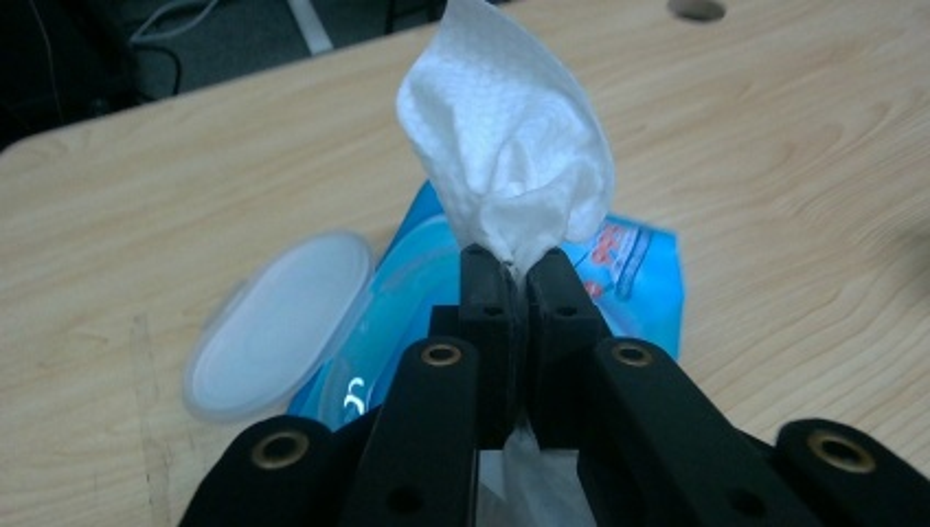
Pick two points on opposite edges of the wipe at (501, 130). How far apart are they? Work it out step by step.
Real span ≈ 4.3 cm
Edges: (427, 168), (582, 91)
Span in pixels = sqrt((582 - 427)^2 + (168 - 91)^2) = 173 px
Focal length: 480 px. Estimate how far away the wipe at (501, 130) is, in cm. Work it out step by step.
Depth = focal length * real span / span in pixels = 480 * 4.3 / 173 = 11.9 cm
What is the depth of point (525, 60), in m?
0.117
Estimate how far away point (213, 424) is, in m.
0.218
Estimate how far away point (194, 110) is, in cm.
34.9
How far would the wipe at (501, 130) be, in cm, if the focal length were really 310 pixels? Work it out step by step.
Depth = focal length * real span / span in pixels = 310 * 4.3 / 173 = 7.7 cm
